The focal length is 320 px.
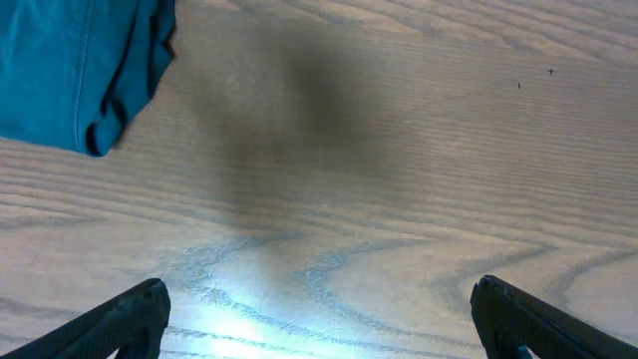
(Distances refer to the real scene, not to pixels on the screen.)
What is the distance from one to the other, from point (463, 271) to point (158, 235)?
0.241m

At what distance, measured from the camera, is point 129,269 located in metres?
0.233

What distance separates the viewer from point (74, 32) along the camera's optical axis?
7.94 inches

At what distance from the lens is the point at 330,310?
24.7cm

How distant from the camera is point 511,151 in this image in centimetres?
28.5

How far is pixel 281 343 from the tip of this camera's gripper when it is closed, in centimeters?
17.1

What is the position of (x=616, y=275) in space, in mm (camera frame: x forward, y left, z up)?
(281, -259, -84)

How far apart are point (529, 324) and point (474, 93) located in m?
0.261

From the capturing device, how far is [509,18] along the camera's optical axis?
30.5 centimetres

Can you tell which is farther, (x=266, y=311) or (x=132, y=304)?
(x=266, y=311)

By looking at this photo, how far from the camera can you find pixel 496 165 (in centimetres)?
28.1

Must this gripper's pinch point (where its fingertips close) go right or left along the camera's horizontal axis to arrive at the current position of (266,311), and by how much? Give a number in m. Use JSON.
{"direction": "left", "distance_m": 0.040}

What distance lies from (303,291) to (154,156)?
0.154m

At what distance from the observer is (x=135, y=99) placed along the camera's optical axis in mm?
239

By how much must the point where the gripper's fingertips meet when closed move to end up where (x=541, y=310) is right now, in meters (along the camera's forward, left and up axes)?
(-0.024, -0.050, 0.004)

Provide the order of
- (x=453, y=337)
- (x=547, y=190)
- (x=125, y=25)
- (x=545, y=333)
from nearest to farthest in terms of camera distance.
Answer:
1. (x=545, y=333)
2. (x=125, y=25)
3. (x=453, y=337)
4. (x=547, y=190)

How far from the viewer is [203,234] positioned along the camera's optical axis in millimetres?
243

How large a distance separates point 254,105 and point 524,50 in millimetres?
256

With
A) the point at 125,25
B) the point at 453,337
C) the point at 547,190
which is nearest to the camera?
the point at 125,25

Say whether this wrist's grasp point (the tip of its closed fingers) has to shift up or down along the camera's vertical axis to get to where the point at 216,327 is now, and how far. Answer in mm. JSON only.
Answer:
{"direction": "down", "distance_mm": 74}

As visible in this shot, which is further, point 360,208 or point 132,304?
point 360,208

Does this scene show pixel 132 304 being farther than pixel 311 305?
No

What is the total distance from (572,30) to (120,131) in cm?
41.6

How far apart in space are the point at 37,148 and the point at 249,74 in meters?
0.166

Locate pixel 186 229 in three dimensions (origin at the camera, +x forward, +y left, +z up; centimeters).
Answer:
(24.2, 10.1, -3.7)

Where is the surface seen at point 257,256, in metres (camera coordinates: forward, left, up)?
(0.246, 0.048, -0.058)

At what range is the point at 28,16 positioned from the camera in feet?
0.666
